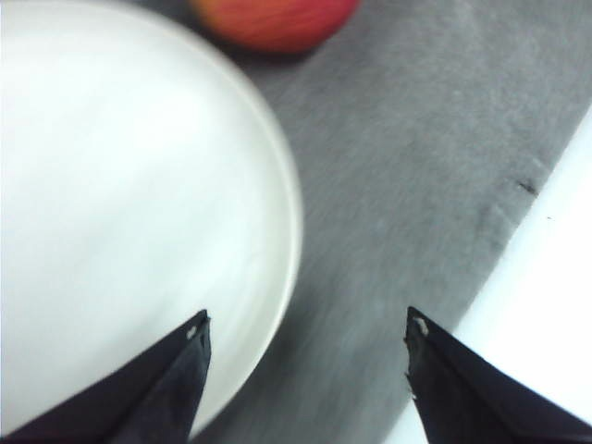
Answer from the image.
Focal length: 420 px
> Am I right that point (521, 104) is closer to the camera than point (230, 337), or not?
a) No
b) Yes
a
> Could you tell me how far apart point (378, 123) and point (74, 163) really are?
a) 8 centimeters
b) 14 centimeters
c) 4 centimeters
d) 26 centimeters
b
> So how far away from us is point (531, 265) in this picture?
a) 12 centimeters
b) 20 centimeters
c) 53 centimeters
d) 32 centimeters
b
> Estimate the distance that separates point (561, 320) and point (230, 337).
a) 15 centimeters
b) 10 centimeters
a
> Where along the depth axis is point (74, 163), counting from the camera?
a) 11 centimeters
b) 19 centimeters
c) 34 centimeters
b
> Camera distance of point (546, 375)?
a) 19 centimeters
b) 13 centimeters
a
